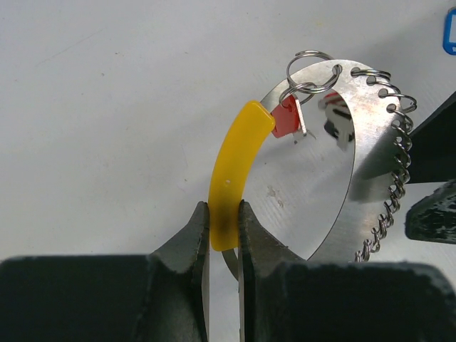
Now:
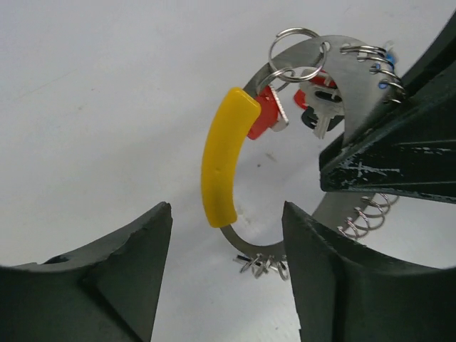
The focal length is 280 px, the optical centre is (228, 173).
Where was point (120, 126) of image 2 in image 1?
[144, 94]
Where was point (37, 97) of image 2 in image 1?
[60, 62]
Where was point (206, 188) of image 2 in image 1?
moved
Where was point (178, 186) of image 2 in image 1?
[204, 162]
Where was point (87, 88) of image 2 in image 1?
[111, 53]
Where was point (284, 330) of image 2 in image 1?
hidden
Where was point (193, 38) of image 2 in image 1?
out of view
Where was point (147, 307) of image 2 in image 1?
on the gripper
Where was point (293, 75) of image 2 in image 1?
moved
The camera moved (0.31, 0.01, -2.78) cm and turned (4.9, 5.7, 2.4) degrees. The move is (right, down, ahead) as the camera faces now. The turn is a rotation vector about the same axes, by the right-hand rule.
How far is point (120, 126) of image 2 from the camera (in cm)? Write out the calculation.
Same point in image 1: (144, 94)
Lens distortion: small
With the camera's turn undone = (144, 94) rotated by (-4.9, -5.7, -2.4) degrees = (112, 121)
Parallax in x = 112 - 120 = -8 px, too small to triangulate
Depth by eye ≈ 31.2 cm
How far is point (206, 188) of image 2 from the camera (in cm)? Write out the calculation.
Same point in image 1: it moved, so can't triangulate
Depth by eye ≈ 14.5 cm
